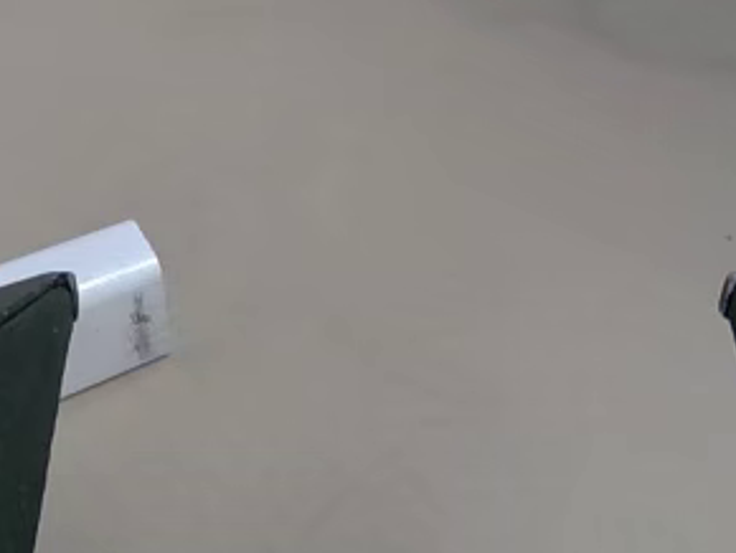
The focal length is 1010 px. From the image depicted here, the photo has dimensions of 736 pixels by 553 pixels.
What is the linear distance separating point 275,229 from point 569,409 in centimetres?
9.4

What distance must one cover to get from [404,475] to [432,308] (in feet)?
0.169

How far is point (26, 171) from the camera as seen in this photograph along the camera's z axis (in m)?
0.292

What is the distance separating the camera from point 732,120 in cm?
32.9

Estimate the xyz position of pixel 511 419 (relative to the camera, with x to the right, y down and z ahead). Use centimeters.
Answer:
(3.4, 3.4, 24.5)

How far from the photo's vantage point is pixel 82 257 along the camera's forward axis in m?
0.226

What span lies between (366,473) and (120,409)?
0.199 ft

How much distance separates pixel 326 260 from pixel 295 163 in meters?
0.041

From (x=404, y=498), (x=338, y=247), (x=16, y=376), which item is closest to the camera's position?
(x=16, y=376)

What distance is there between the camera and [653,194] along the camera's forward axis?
0.303 metres

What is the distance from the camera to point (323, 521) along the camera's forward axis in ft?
0.734

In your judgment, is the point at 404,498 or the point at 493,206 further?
the point at 493,206

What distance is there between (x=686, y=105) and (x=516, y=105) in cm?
5.7

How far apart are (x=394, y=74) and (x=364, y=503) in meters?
0.161

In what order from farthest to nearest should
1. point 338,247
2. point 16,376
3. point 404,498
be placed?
point 338,247
point 404,498
point 16,376

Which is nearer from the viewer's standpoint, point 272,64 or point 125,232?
point 125,232

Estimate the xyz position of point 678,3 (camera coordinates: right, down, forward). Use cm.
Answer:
(11.5, -10.2, 37.4)

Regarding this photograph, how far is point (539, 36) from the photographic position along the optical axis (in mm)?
355

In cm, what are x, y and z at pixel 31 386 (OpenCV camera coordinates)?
(-3.0, 1.0, 8.8)

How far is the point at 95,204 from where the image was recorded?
28.3 cm

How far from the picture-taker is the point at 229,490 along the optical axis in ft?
0.745

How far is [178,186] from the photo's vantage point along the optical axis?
29.1 centimetres

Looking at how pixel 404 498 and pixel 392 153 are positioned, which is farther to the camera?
pixel 392 153
